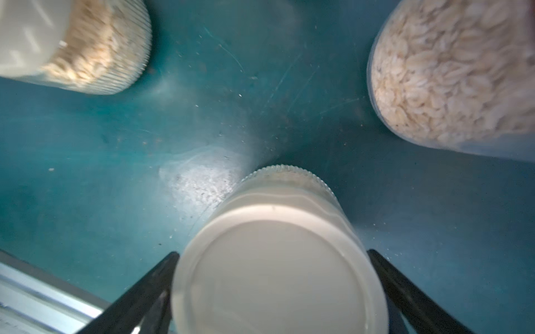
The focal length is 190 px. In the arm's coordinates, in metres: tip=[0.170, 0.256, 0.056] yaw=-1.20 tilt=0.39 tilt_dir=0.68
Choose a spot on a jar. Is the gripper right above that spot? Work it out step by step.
Jar: pixel (452, 61)
Going straight down, the gripper lands at: (276, 222)
Error right in the picture ≈ 0.066 m
Error up in the picture ≈ 0.084 m
Picture right, in the arm's axes = (cos(yaw), sin(yaw)) = (cos(-1.20), sin(-1.20)) = (0.362, -0.932)
Picture up, in the arm's axes = (-sin(yaw), cos(yaw)) = (0.932, 0.362)
Move = error right × picture right + error up × picture up = 0.066 × (0.362, -0.932) + 0.084 × (0.932, 0.362) = (0.102, -0.031) m
Goal = tip + move = (0.170, 0.256) + (0.102, -0.031) = (0.272, 0.225) m
Length of the move = √(0.102² + (-0.031)²) = 0.107 m
Lined up (within 0.02 m)? 0.107 ≥ 0.02, so no
